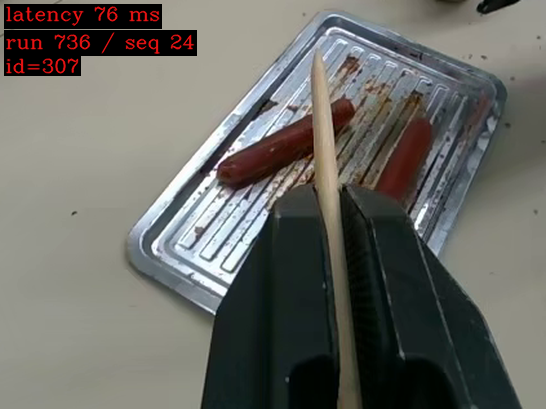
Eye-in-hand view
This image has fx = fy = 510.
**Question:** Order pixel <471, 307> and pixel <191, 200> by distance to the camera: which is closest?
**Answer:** pixel <471, 307>

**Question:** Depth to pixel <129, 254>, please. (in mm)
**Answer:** about 260 mm

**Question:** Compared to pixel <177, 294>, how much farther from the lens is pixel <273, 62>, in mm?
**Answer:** about 86 mm

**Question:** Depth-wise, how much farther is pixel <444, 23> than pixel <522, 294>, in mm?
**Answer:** about 109 mm

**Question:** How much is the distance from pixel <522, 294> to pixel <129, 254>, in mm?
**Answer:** about 203 mm

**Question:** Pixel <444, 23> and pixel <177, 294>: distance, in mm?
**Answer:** about 279 mm

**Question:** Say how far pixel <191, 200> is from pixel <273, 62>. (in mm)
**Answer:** about 119 mm

